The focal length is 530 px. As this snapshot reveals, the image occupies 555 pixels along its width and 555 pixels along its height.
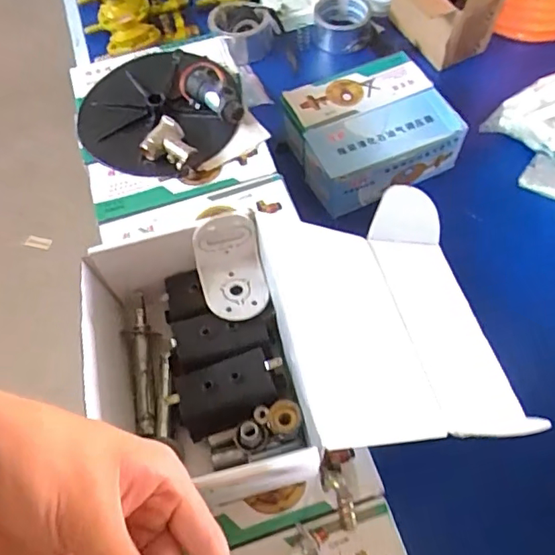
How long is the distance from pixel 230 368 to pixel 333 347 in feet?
0.497

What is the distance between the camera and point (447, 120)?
0.658 m

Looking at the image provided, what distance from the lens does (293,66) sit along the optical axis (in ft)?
2.840

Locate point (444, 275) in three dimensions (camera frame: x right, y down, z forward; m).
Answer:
(0.162, -0.002, 0.519)

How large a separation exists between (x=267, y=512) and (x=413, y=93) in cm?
54.4

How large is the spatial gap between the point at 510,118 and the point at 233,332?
530mm

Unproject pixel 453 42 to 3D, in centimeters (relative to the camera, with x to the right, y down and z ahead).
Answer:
(26.0, -34.8, 78.7)

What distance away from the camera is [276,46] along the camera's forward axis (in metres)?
0.864

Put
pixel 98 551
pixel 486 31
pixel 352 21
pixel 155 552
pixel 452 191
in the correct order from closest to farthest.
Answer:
pixel 98 551 → pixel 155 552 → pixel 452 191 → pixel 486 31 → pixel 352 21

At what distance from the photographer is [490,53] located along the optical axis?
82.9 centimetres

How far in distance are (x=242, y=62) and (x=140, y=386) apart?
2.009ft

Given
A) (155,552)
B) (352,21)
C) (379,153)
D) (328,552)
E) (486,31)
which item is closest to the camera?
(155,552)

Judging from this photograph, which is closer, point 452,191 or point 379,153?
point 379,153

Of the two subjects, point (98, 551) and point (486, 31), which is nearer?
point (98, 551)

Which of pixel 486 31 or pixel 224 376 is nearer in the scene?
pixel 224 376

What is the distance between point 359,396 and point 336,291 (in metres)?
0.106

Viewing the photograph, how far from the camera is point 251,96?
769mm

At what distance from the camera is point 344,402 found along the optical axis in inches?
20.08

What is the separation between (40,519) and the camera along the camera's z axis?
0.710 feet

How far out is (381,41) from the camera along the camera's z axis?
886 millimetres

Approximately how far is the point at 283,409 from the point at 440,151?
0.438 m

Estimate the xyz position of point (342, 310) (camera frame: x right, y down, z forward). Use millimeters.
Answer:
(60, 30, 488)

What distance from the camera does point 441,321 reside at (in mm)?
527
